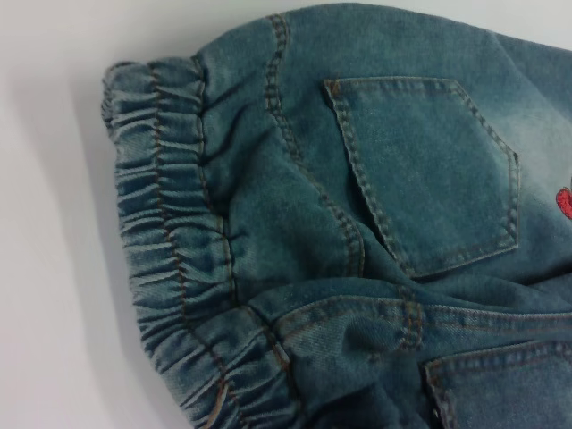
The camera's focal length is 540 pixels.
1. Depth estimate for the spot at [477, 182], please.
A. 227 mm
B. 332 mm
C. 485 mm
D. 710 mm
B
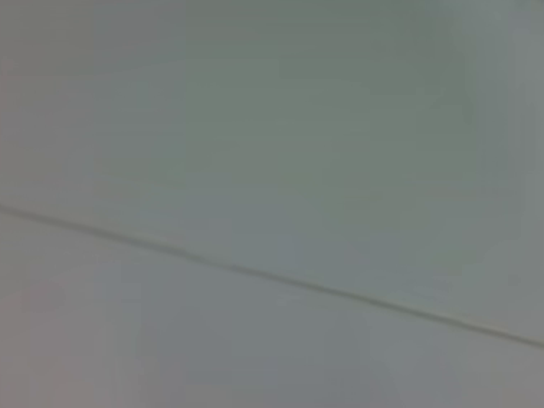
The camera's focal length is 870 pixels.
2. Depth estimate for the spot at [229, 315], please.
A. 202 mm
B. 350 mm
B
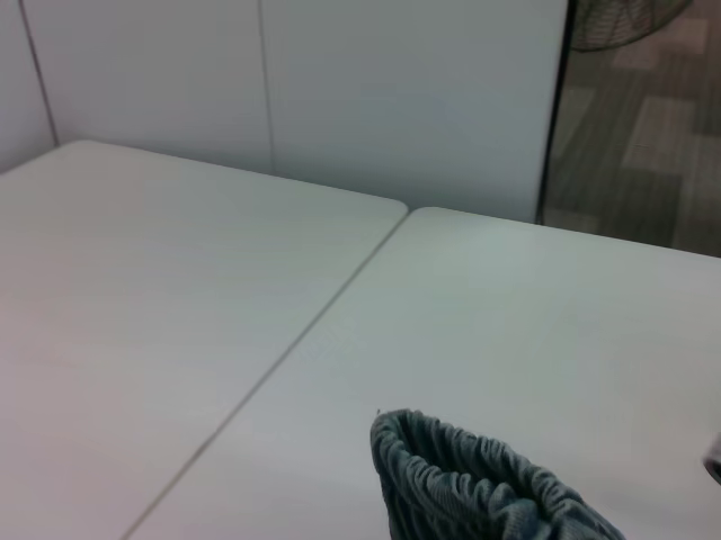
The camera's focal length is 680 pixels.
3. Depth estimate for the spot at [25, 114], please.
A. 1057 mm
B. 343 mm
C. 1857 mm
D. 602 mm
A
